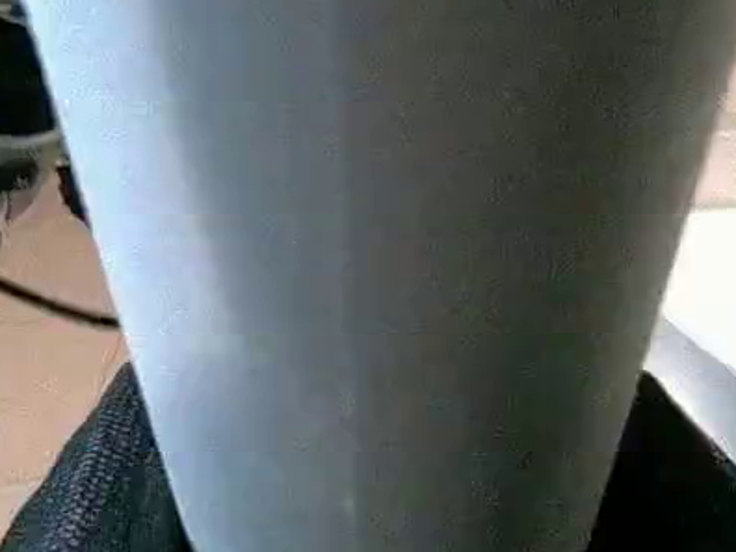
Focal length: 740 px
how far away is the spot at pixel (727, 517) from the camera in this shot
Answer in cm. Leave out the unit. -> 7.0
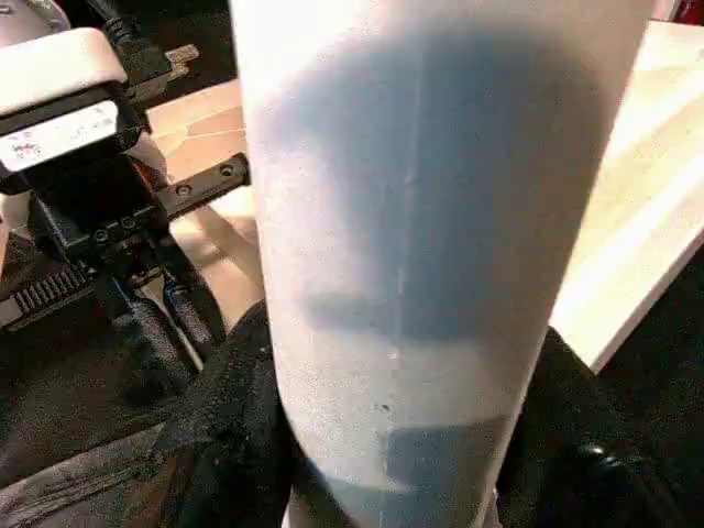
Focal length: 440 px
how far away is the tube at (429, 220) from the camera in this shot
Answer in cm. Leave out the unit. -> 4.5
